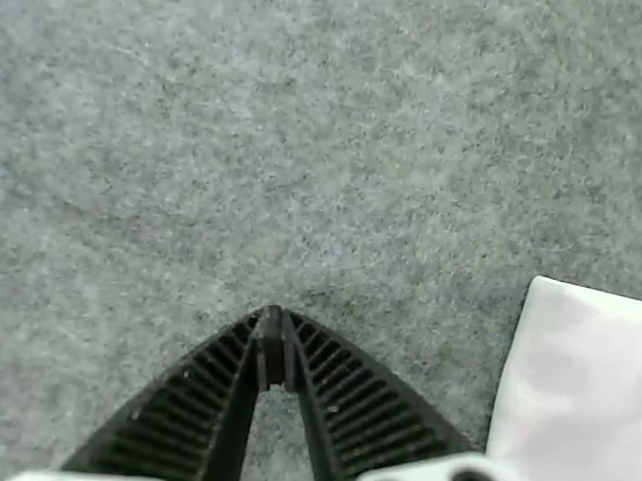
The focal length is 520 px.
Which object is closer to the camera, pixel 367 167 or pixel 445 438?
pixel 445 438

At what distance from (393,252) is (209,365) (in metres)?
0.06

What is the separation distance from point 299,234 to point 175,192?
3.5 centimetres

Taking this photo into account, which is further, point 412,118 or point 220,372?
point 412,118

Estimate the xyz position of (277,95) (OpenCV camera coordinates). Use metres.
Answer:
(-0.012, -0.040, 0.146)

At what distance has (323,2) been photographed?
148 millimetres

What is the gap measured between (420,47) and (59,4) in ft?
0.33

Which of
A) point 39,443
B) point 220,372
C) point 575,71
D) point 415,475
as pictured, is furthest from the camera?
point 575,71

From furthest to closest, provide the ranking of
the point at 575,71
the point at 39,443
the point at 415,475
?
the point at 575,71
the point at 39,443
the point at 415,475

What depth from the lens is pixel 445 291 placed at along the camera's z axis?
0.15 meters

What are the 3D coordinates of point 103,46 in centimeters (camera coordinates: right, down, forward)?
(-5.8, -5.2, 14.0)

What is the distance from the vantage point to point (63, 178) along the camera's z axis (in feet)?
0.45

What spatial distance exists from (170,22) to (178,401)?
10.2 cm

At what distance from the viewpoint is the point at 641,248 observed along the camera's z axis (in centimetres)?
15.8

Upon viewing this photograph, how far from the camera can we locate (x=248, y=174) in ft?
0.47

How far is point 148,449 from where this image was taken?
0.270 ft

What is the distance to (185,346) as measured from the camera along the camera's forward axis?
140mm

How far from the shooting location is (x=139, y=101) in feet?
0.46

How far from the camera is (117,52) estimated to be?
0.14 m

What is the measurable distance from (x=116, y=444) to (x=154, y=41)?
10.6 centimetres

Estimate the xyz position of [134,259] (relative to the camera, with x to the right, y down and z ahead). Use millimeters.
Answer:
(-50, 5, 139)

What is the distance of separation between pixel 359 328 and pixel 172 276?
0.173 feet

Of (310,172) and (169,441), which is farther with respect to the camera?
(310,172)
